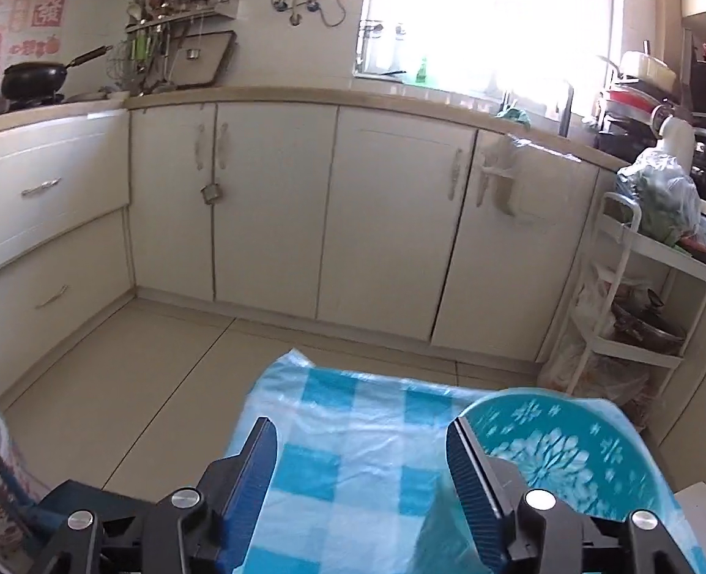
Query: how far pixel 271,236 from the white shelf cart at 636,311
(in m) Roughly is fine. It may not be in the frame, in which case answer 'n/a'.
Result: 1.1
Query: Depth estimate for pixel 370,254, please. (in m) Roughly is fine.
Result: 1.1
